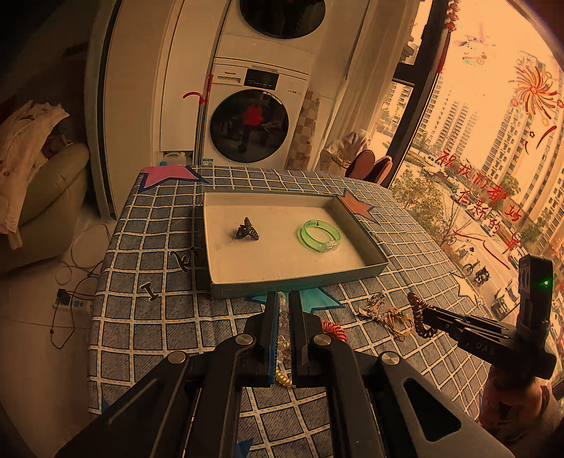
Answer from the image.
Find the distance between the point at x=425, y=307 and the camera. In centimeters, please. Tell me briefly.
Roughly 19.3 cm from the viewpoint.
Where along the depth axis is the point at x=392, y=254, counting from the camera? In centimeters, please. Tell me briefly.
Roughly 42.8 cm.
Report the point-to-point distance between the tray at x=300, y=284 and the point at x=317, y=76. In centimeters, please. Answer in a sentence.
The distance is about 149.1 cm.
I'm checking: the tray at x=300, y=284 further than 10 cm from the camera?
yes
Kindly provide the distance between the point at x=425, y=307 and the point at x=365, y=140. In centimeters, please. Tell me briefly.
Around 109.8 cm.
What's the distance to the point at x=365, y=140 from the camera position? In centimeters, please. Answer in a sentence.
It's 104.6 cm away.
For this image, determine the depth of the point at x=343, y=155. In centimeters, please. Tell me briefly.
111.0 cm, roughly.
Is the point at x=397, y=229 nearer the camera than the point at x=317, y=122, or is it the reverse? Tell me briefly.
Looks like the point at x=397, y=229.
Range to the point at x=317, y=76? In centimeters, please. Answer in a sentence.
I'd estimate 117.0 cm.
